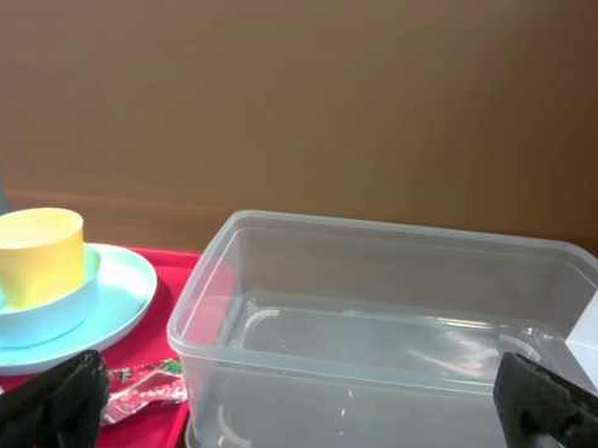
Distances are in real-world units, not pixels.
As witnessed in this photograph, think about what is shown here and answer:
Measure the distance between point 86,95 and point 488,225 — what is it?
62.8 cm

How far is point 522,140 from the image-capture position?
560mm

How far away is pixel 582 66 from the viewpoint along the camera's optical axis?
513mm

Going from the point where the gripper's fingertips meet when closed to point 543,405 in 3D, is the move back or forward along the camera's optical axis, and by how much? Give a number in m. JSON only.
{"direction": "back", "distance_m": 0.019}

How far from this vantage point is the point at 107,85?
56.7 cm

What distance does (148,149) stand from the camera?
1.985 ft

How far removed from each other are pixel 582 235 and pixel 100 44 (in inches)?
29.82

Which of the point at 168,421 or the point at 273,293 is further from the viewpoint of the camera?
the point at 273,293

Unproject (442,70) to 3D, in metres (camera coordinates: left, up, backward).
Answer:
(-0.190, 0.203, -0.528)

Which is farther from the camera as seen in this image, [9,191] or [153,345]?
[9,191]

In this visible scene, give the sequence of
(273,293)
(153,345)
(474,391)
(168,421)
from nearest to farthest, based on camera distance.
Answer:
(474,391), (168,421), (153,345), (273,293)

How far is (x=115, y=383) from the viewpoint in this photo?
287 mm

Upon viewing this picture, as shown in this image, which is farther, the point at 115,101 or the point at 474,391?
the point at 115,101

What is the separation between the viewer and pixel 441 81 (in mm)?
534

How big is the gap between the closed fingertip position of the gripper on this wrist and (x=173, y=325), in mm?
152

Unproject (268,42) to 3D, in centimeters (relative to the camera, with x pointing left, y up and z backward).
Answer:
(4.0, 23.8, -52.9)

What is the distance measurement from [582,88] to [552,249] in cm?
31.0

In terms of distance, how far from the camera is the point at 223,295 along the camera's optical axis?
12.99 inches

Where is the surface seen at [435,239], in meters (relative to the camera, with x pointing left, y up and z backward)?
(-0.120, -0.014, -0.353)

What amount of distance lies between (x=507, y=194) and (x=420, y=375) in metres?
0.47

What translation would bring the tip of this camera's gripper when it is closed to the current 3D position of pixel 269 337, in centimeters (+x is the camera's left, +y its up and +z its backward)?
(2.7, -6.8, -27.0)

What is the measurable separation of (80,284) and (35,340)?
0.06 metres

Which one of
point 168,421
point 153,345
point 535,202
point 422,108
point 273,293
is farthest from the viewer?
point 535,202

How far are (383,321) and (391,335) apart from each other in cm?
1.9

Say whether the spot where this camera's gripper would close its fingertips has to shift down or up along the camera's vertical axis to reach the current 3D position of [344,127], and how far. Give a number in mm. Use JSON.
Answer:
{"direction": "up", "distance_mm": 171}

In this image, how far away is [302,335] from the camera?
0.37 metres

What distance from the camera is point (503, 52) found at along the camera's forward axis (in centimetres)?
51.3
